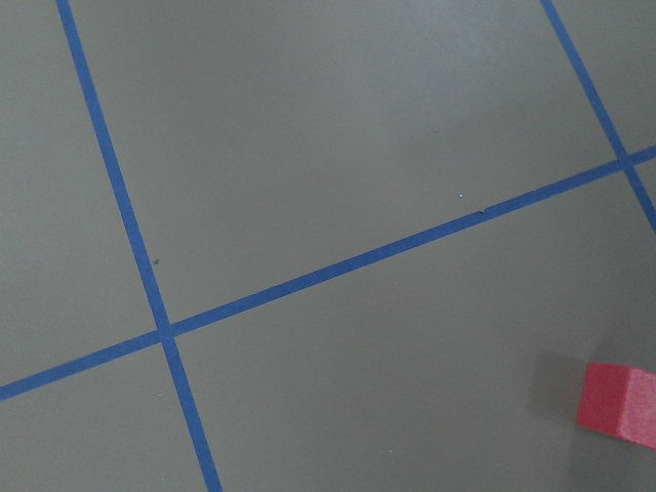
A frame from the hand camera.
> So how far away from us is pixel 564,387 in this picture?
approx. 14.6 in
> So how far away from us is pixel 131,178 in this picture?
approx. 15.3 in
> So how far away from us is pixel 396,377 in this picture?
approx. 14.5 in
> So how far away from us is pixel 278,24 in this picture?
approx. 16.3 in
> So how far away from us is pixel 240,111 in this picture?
approx. 15.8 in
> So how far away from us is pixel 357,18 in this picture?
approx. 16.5 in
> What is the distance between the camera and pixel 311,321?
approx. 14.7 in
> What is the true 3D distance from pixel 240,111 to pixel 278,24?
approx. 3.4 in
